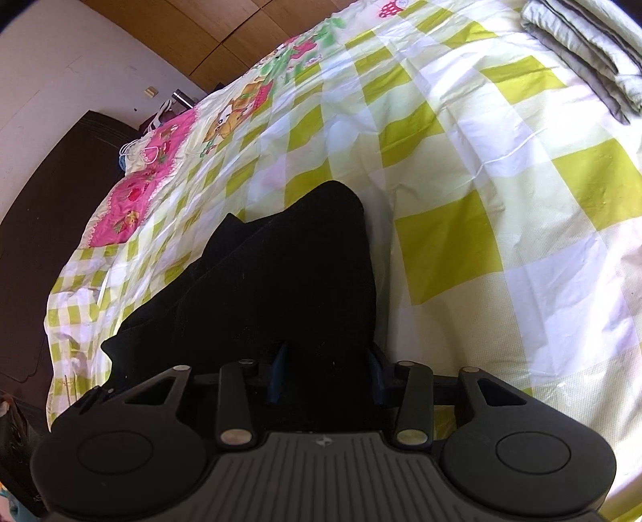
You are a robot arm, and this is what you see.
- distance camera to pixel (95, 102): 118 cm
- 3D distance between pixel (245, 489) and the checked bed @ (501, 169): 18 cm
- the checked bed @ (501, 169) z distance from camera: 14 cm
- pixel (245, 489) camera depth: 4 cm
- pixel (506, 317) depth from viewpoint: 11 cm
